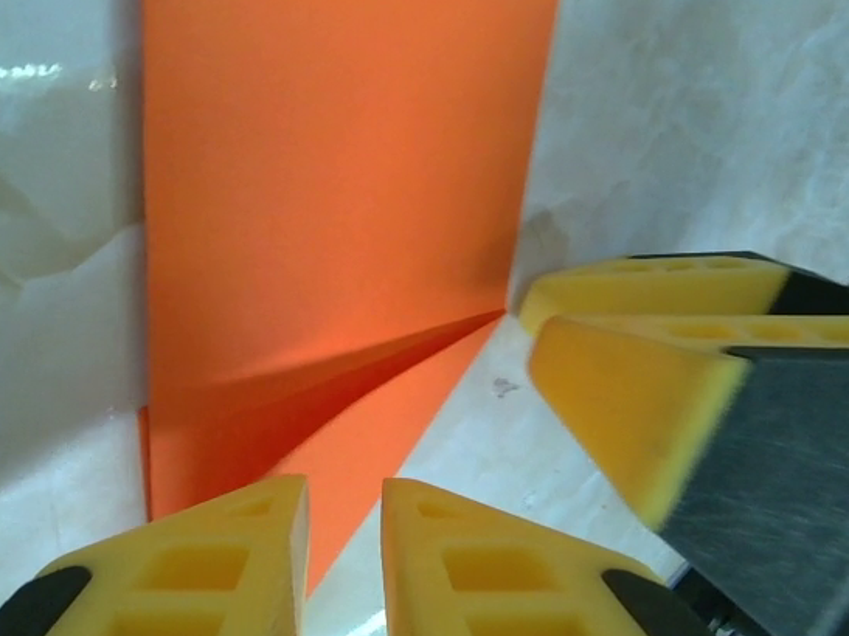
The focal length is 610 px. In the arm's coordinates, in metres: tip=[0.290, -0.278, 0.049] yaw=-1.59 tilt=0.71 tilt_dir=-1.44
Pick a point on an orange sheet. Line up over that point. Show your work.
Orange sheet: at (346, 56)
Where the gripper would land: (234, 413)
Offset right in the image ≈ 0.028 m
Offset up in the image ≈ 0.066 m
Image right, in the arm's axes = (cos(yaw), sin(yaw)) = (cos(-1.59), sin(-1.59)) = (-0.019, -1.000)
Image up, in the arm's axes = (-sin(yaw), cos(yaw)) = (1.000, -0.019)
Move = offset right · image right + offset up · image up = 0.028 · (-0.019, -1.000) + 0.066 · (1.000, -0.019) = (0.065, -0.029) m
Goal = tip + move = (0.290, -0.278) + (0.065, -0.029) = (0.355, -0.307) m
Distance to move = √(0.065² + (-0.029)²) = 0.071 m
Lined up already (within 0.02 m)? 0.071 ≥ 0.02, so no
